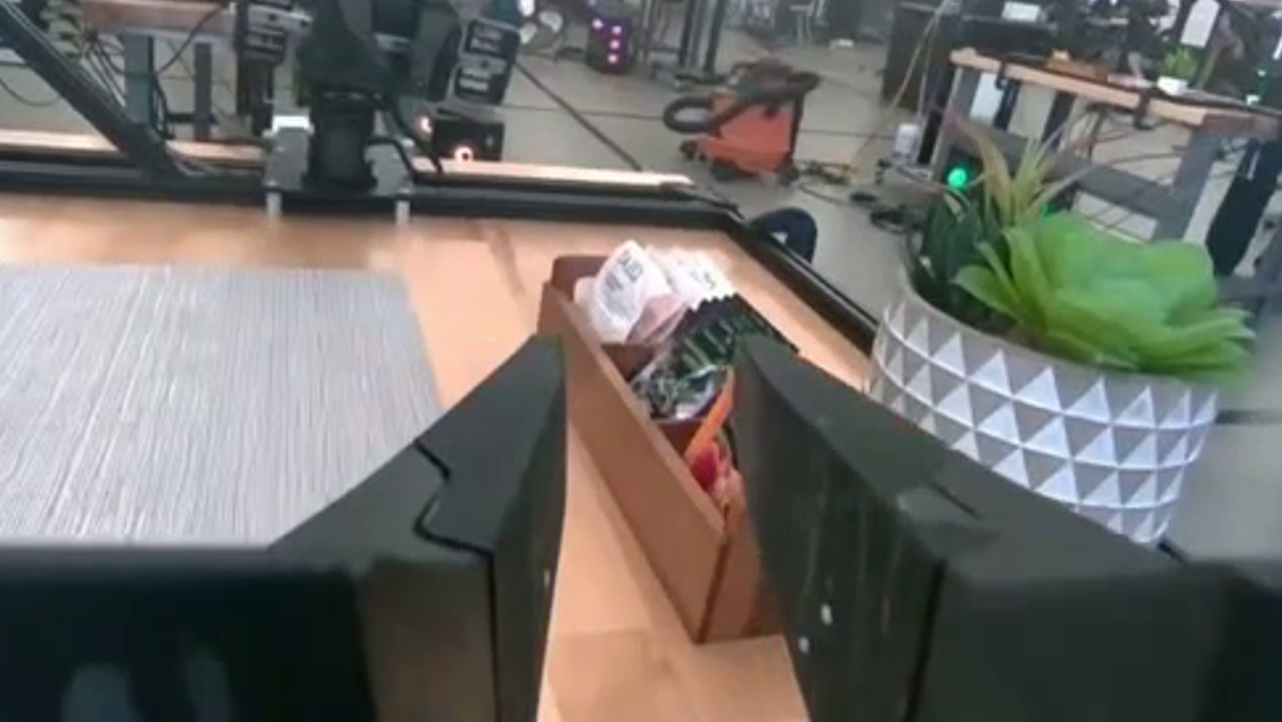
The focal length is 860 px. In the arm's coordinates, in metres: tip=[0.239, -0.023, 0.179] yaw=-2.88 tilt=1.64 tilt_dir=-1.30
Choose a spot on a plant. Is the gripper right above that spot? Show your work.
Plant: pixel (1061, 289)
Where the gripper would land: below the image
Offset right in the image ≈ 0.192 m
Offset up in the image ≈ 0.212 m
Image right, in the arm's axes = (cos(yaw), sin(yaw)) = (cos(-2.88), sin(-2.88)) = (-0.966, -0.259)
Image up, in the arm's axes = (-sin(yaw), cos(yaw)) = (0.259, -0.966)
Move = offset right · image right + offset up · image up = 0.192 · (-0.966, -0.259) + 0.212 · (0.259, -0.966) = (-0.131, -0.255) m
Goal = tip + move = (0.239, -0.023) + (-0.131, -0.255) = (0.108, -0.278) m
Length of the move = √((-0.131)² + (-0.255)²) = 0.287 m
Lined up (within 0.02 m)? 0.287 ≥ 0.02, so no
